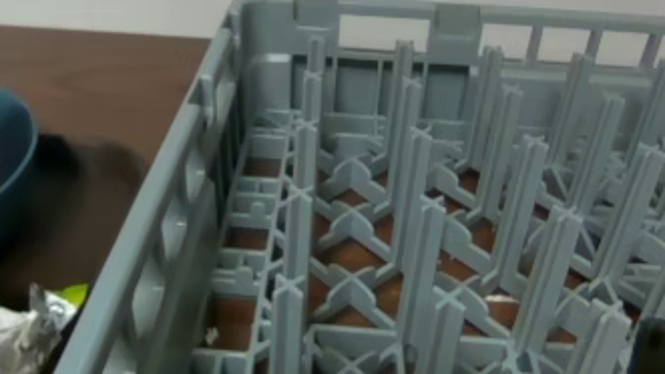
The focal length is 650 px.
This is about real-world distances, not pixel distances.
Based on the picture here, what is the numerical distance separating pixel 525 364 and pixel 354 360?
7.6 centimetres

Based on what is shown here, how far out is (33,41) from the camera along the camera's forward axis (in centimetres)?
57.0

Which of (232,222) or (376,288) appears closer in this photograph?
(376,288)

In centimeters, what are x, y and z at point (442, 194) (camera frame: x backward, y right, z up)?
(-40.8, 6.7, -0.4)

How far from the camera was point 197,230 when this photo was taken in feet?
0.98

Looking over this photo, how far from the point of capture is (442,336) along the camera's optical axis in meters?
0.23

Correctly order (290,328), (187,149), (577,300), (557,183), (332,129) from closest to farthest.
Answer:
(290,328)
(187,149)
(577,300)
(557,183)
(332,129)

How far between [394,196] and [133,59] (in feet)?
0.94

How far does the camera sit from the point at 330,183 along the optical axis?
15.61 inches

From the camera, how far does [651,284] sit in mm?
339

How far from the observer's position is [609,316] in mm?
218

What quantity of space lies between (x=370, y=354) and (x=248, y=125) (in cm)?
19.3

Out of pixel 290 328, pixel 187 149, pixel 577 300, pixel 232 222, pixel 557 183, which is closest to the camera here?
pixel 290 328

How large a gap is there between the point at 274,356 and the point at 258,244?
0.438ft

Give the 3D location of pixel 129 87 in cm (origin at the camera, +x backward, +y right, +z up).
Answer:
(-50.8, -16.2, 7.9)

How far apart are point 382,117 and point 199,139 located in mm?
168

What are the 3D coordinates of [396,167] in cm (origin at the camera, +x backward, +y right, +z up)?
(-39.4, 3.8, 1.2)

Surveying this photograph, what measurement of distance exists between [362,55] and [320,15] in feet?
0.12

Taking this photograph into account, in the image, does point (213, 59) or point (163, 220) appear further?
point (213, 59)

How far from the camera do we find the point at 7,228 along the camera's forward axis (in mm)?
343

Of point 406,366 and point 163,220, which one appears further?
point 406,366

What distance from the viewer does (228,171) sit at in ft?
1.22

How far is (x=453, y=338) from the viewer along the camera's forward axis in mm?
225
